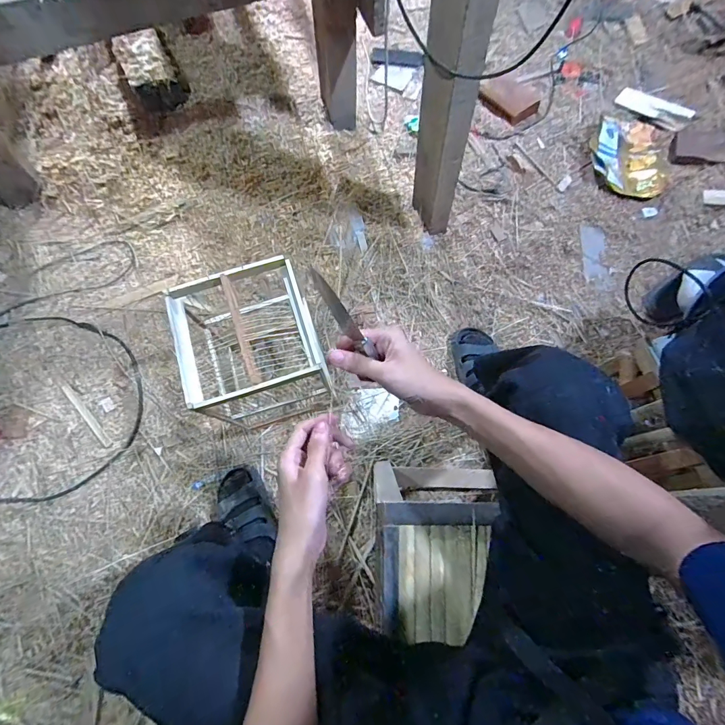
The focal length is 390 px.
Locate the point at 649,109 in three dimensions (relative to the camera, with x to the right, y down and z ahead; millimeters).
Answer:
(898, -793, 1221)

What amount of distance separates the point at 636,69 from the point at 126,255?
171.7cm

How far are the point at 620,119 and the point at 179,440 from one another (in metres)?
1.611

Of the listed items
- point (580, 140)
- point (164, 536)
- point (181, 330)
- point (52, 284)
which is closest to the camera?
point (181, 330)

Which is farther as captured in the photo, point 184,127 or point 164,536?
point 184,127

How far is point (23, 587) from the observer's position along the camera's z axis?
2.691ft

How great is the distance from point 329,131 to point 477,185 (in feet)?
1.578

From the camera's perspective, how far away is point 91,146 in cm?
109.4

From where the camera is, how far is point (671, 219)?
1.118m

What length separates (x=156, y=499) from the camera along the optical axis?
0.878m

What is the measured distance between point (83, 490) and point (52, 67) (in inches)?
48.71

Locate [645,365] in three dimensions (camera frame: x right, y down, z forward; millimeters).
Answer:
(527, 6, 727)

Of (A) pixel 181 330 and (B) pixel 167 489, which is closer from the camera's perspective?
(A) pixel 181 330

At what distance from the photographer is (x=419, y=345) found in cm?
100.4

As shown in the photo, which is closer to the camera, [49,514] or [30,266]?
[49,514]

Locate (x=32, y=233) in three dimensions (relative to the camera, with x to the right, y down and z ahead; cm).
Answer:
(-93.1, -36.2, 110.0)

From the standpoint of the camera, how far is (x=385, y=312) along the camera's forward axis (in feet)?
3.347

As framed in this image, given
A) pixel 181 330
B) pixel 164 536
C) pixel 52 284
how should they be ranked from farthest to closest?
pixel 52 284, pixel 164 536, pixel 181 330

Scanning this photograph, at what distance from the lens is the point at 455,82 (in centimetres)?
70.1

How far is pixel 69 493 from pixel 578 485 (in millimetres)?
1039

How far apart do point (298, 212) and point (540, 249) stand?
69.5cm

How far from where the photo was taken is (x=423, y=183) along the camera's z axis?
0.957 metres

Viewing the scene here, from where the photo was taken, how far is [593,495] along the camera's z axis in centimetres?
36.5
